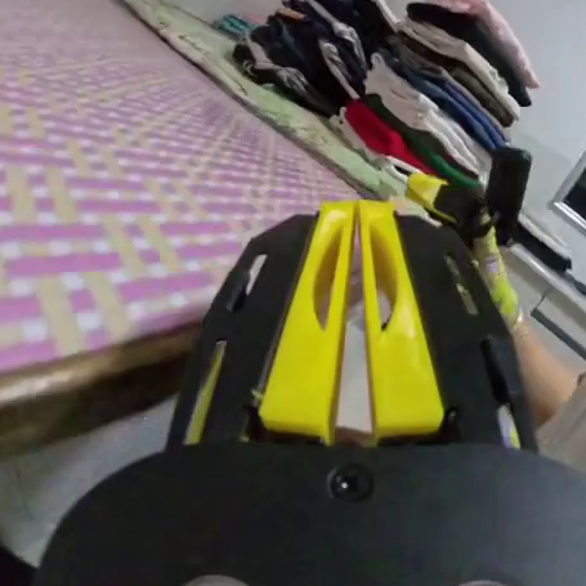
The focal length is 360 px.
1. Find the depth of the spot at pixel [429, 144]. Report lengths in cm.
The spot at pixel [429, 144] sits about 71.8 centimeters away.
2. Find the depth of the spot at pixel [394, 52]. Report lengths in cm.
The spot at pixel [394, 52] sits about 70.7 centimeters away.
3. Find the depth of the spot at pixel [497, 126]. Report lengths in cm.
The spot at pixel [497, 126] sits about 72.0 centimeters away.
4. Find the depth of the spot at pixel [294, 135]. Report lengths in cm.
The spot at pixel [294, 135] sits about 72.8 centimeters away.
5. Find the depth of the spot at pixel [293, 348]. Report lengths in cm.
The spot at pixel [293, 348] sits about 8.1 centimeters away.
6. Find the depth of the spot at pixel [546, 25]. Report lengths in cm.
The spot at pixel [546, 25] sits about 120.2 centimeters away.
